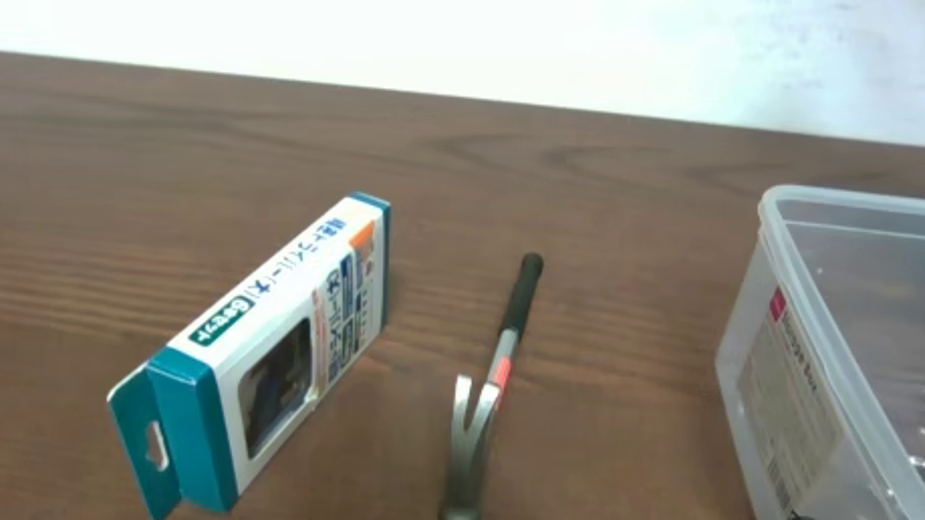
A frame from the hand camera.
Guess the length of the box at (210, 406).
Around 0.146 metres.

Find the depth of the box at (210, 406).
Around 0.224 metres.

